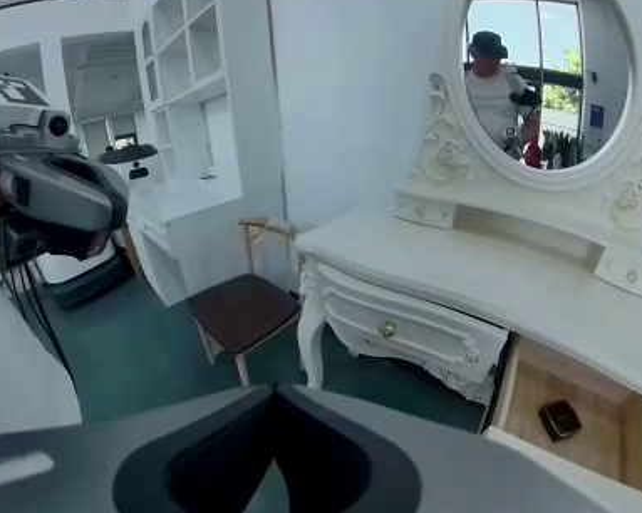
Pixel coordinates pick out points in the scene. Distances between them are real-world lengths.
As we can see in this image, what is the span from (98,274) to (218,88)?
5.745 feet

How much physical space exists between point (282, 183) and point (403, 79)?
733 millimetres

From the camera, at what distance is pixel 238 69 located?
2.880 ft

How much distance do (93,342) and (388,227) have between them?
6.193 ft

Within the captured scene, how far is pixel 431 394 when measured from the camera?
1075mm

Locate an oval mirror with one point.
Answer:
(552, 54)

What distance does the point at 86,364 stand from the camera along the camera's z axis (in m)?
1.069

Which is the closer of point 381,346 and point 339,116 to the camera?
point 381,346

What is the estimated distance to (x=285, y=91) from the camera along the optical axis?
3.389ft

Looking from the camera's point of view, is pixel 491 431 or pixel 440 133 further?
pixel 440 133

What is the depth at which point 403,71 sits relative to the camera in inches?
28.26

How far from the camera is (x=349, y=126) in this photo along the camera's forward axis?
925 millimetres

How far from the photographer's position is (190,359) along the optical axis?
1.211 m

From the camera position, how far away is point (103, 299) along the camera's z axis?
1.630 m

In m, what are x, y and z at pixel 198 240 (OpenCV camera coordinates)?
(-0.503, -0.070, 0.966)

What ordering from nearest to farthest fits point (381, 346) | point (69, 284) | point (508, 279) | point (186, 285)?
point (508, 279)
point (381, 346)
point (186, 285)
point (69, 284)

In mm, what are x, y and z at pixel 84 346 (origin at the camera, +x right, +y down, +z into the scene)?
(-1556, 599, 1188)

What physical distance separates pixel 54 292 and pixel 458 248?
2.585 m
